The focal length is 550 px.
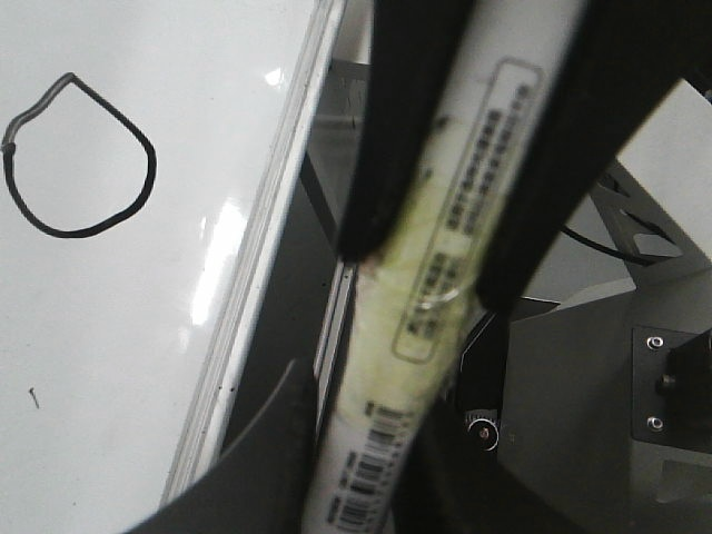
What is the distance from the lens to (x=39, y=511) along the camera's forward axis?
0.728 feet

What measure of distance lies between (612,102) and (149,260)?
0.241 m

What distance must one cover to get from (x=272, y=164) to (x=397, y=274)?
0.257 meters

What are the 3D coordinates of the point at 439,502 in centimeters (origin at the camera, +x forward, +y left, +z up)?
(7.1, -1.1, -3.3)

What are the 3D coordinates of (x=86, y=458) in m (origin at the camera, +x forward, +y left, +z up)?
(0.235, 0.114, -0.091)

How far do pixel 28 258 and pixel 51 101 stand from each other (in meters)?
0.076

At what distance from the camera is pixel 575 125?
0.218 ft

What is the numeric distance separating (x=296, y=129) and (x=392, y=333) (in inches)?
10.64

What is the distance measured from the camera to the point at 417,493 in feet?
0.270

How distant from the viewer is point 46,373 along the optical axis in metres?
0.235

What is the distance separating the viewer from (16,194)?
0.245 metres

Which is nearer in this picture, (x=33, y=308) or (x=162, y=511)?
(x=162, y=511)

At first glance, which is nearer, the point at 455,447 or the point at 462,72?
the point at 462,72

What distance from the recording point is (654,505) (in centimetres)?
38.7

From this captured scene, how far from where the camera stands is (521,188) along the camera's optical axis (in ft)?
0.217

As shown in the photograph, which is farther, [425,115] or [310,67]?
[310,67]

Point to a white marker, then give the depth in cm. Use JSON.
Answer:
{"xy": [414, 335], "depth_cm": 7.2}

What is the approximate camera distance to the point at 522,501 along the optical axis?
68mm
